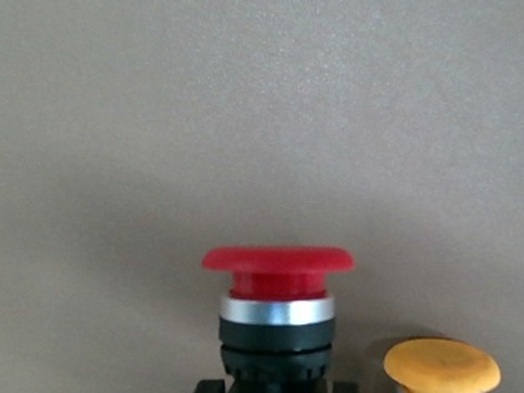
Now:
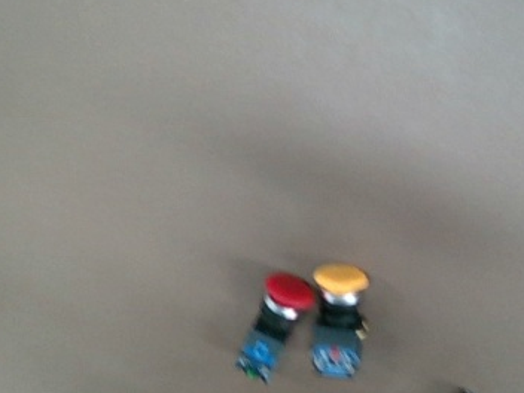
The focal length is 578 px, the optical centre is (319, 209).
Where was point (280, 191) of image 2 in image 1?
[305, 184]
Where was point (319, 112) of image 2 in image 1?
[390, 19]
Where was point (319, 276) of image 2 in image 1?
[396, 364]
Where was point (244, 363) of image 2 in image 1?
out of view
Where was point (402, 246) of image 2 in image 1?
out of view
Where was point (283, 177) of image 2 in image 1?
[312, 156]
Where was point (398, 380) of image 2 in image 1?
out of view
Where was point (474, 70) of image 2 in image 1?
out of view
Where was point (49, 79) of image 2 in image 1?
out of view
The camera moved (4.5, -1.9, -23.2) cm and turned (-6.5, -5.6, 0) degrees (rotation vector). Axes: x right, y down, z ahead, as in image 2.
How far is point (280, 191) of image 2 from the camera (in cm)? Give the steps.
Same point in image 1: (305, 184)
Lens distortion: small
With the camera's turn undone = (305, 184) rotated by (6.5, 5.6, 0) degrees = (362, 118)
Parallax in x = 362 - 280 = 82 px
Pixels from centre = 362 - 319 = 43 px
Depth = (focal length · move right - pixels from centre · move ahead) / parallax = (578 · 4.5 - 43 · (-23.2)) / 82 = (2601 - (-997.6)) / 82 = 3598.6 / 82 = 43.9 cm
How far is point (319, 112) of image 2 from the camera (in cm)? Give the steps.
Same point in image 1: (390, 19)
Lens distortion: small
With the camera's turn undone = (390, 19) rotated by (6.5, 5.6, 0) degrees = (453, -61)
Parallax in y = -61 - 112 = -173 px
Pixels from centre = -61 - 209 = -270 px
Depth = (focal length · move down - pixels from centre · move ahead) / parallax = (578 · (-1.9) - (-270) · (-23.2)) / (-173) = (-1098.2 - 6264) / (-173) = -7362.2 / (-173) = 42.6 cm
